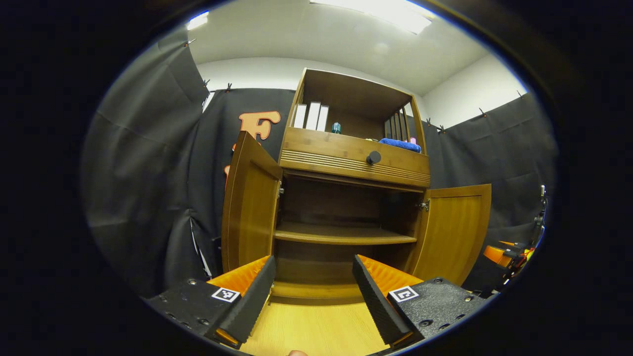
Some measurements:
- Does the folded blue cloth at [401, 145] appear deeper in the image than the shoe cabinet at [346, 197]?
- no
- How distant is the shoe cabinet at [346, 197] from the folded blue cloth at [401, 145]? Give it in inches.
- 16.2 inches
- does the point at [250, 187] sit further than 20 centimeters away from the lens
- yes
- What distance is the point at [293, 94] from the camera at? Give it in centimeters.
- 92.6 centimeters
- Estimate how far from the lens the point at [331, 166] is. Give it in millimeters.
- 464 millimeters
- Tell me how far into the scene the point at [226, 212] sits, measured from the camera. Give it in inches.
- 6.7 inches
